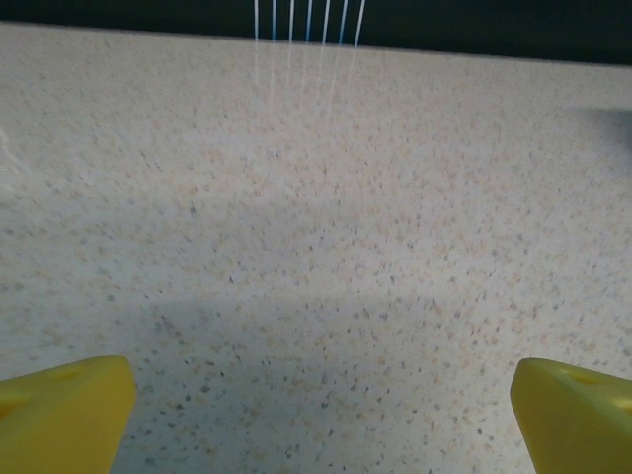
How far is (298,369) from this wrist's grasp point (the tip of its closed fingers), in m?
0.092

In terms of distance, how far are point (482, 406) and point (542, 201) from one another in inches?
6.67

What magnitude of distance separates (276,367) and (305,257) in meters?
0.067

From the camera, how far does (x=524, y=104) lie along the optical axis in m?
0.373

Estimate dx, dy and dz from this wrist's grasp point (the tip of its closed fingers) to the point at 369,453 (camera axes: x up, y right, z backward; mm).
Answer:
(-57, 21, -67)

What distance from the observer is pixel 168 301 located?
19.5 centimetres

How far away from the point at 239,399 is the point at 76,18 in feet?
1.383

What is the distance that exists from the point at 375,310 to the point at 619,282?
159 mm

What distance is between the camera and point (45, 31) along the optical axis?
0.367 meters

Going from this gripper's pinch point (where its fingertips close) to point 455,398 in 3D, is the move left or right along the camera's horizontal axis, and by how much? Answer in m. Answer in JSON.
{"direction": "right", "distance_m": 0.064}

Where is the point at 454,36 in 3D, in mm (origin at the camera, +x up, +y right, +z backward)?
(230, 159, -437)

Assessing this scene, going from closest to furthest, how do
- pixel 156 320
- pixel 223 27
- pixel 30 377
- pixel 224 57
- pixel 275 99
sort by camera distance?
1. pixel 30 377
2. pixel 156 320
3. pixel 275 99
4. pixel 224 57
5. pixel 223 27

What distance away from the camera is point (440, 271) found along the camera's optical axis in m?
0.227

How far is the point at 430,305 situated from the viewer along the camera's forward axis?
0.211 metres

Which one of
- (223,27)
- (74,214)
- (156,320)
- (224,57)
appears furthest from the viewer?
(223,27)

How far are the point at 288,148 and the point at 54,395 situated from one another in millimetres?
238

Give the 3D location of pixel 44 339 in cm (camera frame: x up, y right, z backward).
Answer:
(-4.8, -12.6, -17.6)

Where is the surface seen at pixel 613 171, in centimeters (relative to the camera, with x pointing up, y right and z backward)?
(5.4, 24.6, -31.3)

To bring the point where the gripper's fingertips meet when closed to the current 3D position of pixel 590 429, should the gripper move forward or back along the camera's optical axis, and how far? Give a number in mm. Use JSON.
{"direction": "back", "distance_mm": 25}

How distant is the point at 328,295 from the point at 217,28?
13.31 inches

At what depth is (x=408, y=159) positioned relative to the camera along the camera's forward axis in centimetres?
29.4

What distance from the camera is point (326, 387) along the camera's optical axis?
0.176 m

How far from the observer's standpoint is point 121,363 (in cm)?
8.9

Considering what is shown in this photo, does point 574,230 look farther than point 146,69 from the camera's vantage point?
No

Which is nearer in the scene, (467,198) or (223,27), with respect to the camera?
(467,198)

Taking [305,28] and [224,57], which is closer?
[224,57]

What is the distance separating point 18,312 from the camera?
0.183 metres
